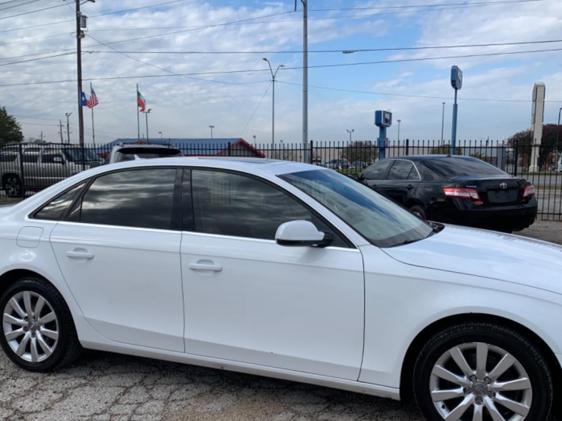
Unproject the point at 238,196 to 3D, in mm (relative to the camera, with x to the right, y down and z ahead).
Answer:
(-270, -89, 3729)

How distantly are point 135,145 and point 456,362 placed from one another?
11.5 m

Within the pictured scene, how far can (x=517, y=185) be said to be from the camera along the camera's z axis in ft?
28.4

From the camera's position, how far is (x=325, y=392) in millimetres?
3870

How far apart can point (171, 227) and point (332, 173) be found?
1361 mm

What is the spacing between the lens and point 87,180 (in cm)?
425

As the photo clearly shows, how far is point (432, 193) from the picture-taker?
28.6ft

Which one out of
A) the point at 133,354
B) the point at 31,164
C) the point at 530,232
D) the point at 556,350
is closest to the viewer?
the point at 556,350

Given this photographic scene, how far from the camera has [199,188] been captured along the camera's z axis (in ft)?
12.7

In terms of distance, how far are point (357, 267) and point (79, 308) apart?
6.68 ft

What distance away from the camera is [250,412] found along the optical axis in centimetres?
356

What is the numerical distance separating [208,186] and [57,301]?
1.37 metres

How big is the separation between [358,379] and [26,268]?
2486 mm

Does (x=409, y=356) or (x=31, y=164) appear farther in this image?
(x=31, y=164)

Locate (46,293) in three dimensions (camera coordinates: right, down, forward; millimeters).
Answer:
(-1659, 589, 4089)

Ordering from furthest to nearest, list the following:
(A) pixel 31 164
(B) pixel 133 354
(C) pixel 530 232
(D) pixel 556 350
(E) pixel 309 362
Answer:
(A) pixel 31 164, (C) pixel 530 232, (B) pixel 133 354, (E) pixel 309 362, (D) pixel 556 350

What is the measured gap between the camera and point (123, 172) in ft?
13.7

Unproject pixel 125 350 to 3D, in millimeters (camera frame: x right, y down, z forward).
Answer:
(-1069, 965, 3940)

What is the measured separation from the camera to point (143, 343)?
12.6 feet

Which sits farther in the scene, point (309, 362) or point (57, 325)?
point (57, 325)

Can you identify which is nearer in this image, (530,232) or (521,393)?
(521,393)

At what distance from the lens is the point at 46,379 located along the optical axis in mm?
4129

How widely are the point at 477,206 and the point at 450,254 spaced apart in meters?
5.46
